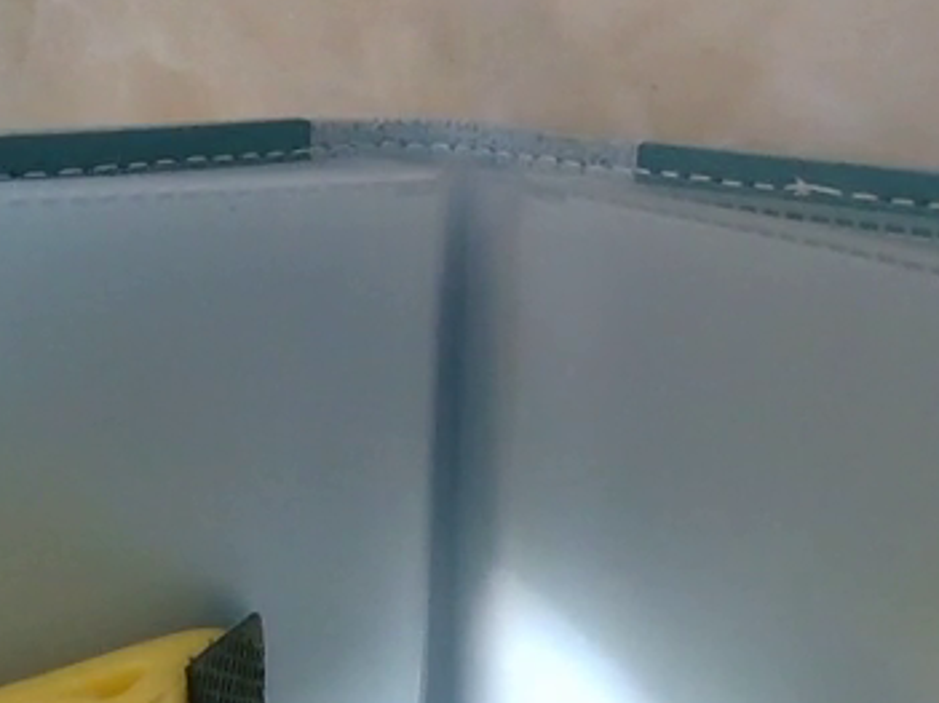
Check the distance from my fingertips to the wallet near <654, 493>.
2.3 centimetres
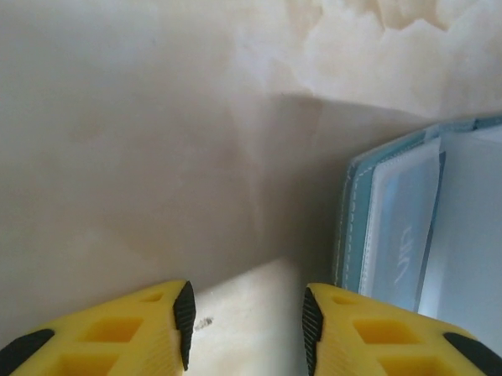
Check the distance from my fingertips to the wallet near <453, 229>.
8.1 centimetres
